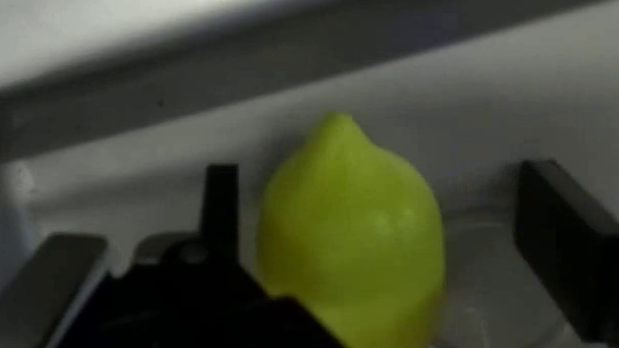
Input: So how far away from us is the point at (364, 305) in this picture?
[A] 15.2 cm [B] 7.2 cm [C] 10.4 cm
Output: [A]
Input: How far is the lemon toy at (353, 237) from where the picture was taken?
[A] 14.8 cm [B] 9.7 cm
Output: [A]
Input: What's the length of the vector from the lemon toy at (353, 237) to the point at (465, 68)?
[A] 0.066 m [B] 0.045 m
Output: [B]
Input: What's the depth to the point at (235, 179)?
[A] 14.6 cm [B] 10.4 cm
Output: [A]
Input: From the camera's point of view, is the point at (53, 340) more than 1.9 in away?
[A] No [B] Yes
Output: [B]
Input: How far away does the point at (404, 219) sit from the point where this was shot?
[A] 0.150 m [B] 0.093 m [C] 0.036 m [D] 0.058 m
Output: [A]
